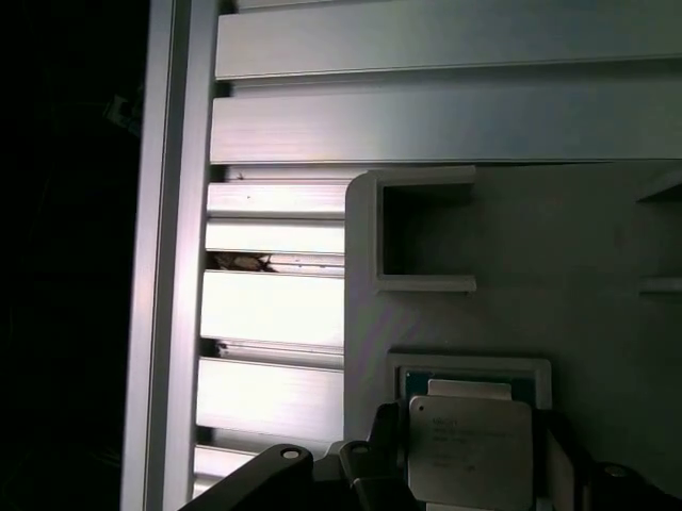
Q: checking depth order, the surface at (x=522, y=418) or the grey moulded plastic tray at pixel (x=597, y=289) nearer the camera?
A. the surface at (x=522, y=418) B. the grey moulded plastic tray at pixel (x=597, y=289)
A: A. the surface at (x=522, y=418)
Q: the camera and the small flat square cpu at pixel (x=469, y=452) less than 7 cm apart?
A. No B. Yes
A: A. No
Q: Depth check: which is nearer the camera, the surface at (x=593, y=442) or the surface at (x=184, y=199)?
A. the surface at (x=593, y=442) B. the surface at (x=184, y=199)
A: A. the surface at (x=593, y=442)
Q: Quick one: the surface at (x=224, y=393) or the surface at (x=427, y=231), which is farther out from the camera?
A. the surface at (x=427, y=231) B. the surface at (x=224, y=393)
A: B. the surface at (x=224, y=393)
